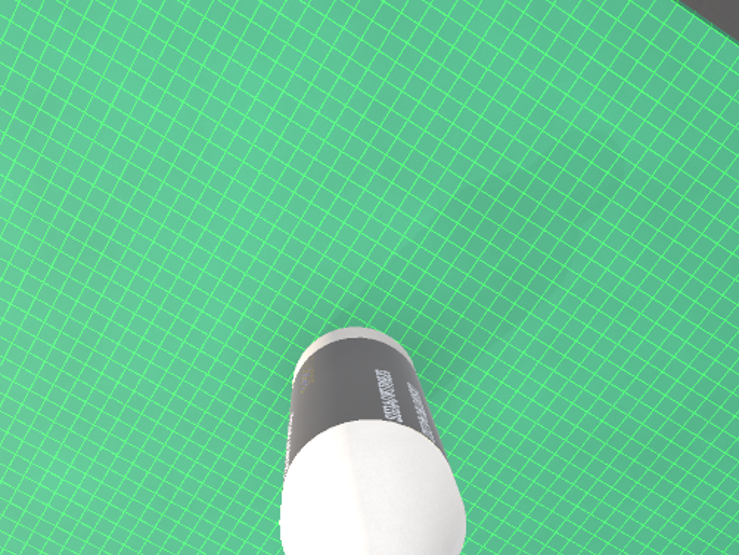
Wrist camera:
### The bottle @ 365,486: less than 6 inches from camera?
no

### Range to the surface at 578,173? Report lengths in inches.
12.0

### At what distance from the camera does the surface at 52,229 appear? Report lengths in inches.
11.6

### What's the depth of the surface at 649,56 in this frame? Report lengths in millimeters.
296

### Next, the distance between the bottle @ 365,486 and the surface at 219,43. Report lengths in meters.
0.183

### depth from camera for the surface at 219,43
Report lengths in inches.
11.1

